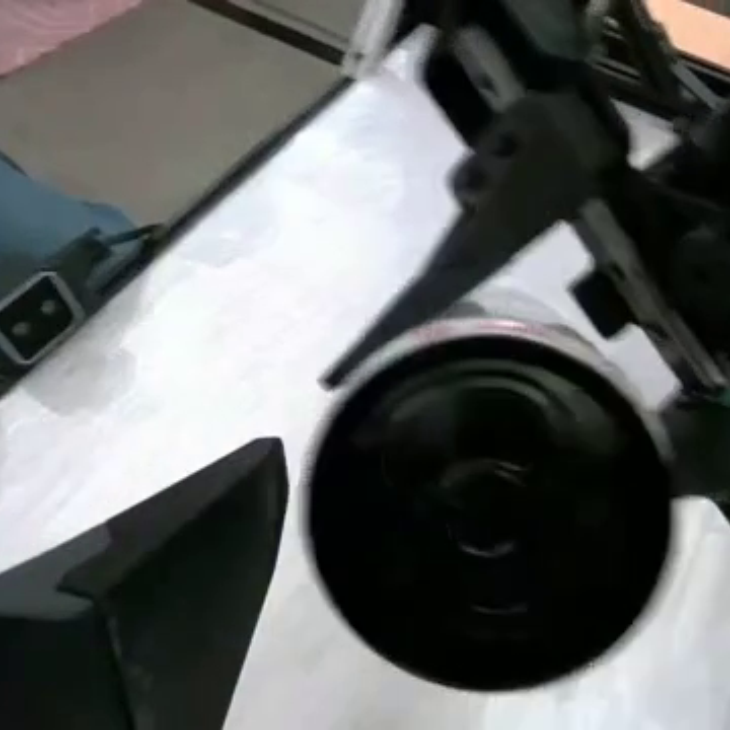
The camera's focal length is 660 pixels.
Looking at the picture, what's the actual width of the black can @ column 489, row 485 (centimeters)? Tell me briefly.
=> The black can @ column 489, row 485 is roughly 5.5 cm across.
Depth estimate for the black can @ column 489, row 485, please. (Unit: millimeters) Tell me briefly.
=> The black can @ column 489, row 485 sits 99 mm from the camera.
